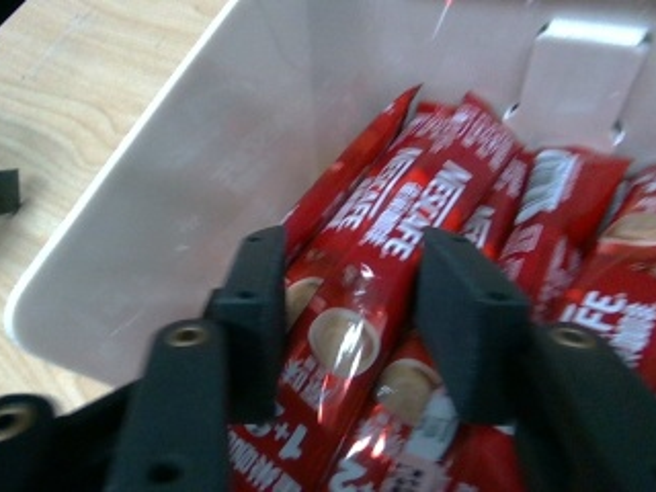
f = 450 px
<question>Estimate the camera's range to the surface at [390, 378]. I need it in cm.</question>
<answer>10.0 centimeters</answer>
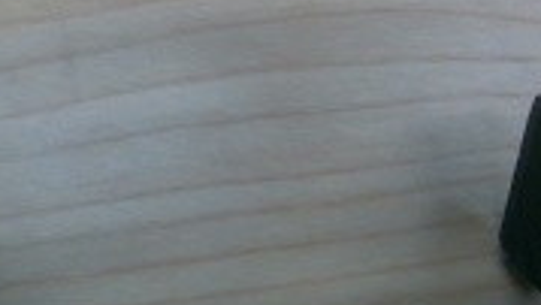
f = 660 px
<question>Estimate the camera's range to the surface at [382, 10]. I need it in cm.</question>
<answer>12.3 centimeters</answer>
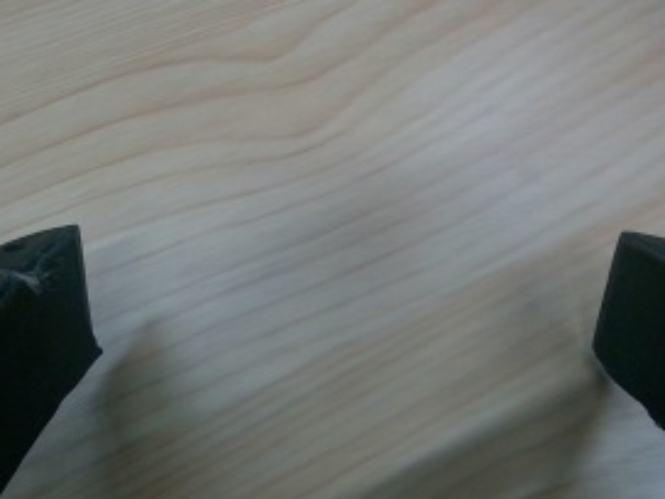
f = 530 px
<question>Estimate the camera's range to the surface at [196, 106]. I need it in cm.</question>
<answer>12.9 centimeters</answer>
